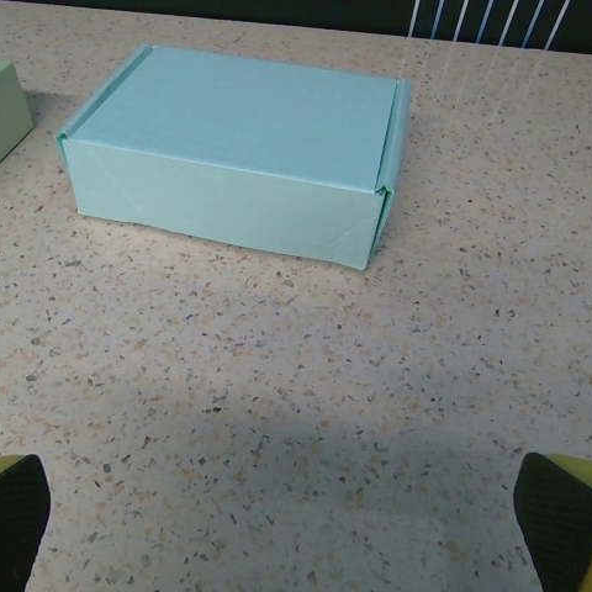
What is the forward (approach-axis) distance from the jaw tips to the blue box located at x=230, y=153? A rough figure will do. Use a full sentence.
=> The remaining forward travel before the fingers are even with the blue box located at x=230, y=153 is 6 in.
In this picture, the blue box located at x=230, y=153 is left of the gripper or right? Use a full sentence.
=> The lateral correction needed for the blue box located at x=230, y=153 is to the left.
